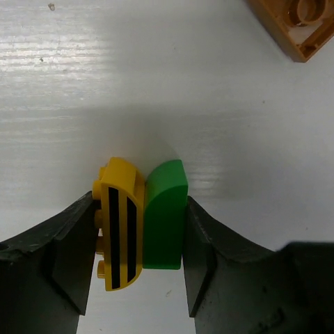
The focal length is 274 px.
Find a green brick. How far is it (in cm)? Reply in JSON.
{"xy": [163, 216], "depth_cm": 12.5}
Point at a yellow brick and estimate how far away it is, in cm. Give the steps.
Pixel: (117, 229)
Endpoints: (118, 158), (118, 289)
Size in the image = 289 - 158 = 131 px
Real size ~ 6.7 cm
Distance from the camera = focal length * real size / size in the image = 274 * 6.7 / 131 = 14.0 cm
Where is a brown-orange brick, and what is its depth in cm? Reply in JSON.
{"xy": [307, 21], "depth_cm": 11.8}
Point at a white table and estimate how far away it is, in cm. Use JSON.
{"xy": [32, 83], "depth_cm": 13.0}
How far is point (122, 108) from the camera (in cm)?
13.7
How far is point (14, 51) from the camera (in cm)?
12.5
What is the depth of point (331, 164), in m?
0.155
